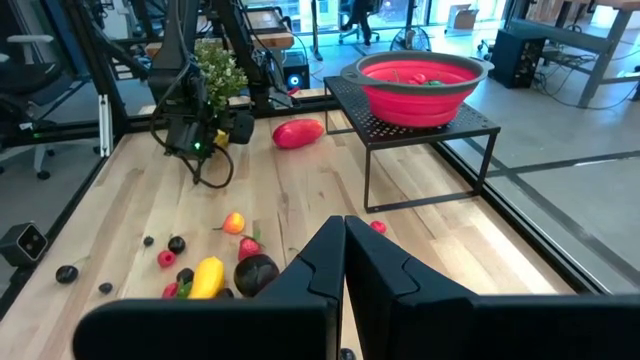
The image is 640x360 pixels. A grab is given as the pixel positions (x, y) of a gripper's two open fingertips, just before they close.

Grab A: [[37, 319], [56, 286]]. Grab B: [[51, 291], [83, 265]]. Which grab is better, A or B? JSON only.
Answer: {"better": "B", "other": "finger_hits_object"}

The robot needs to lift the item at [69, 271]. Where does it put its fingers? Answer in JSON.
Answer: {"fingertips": [[50, 288], [86, 267]]}

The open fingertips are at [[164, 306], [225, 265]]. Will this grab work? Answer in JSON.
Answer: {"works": true}

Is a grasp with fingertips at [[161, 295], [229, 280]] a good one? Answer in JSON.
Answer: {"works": true}

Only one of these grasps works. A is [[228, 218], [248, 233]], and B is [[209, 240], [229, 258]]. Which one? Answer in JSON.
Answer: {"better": "A", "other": "misses"}

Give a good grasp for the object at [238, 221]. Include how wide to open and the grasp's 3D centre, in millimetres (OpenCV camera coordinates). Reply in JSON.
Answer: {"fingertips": [[220, 237], [249, 217]], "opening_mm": 58, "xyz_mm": [-131, 75, 522]}

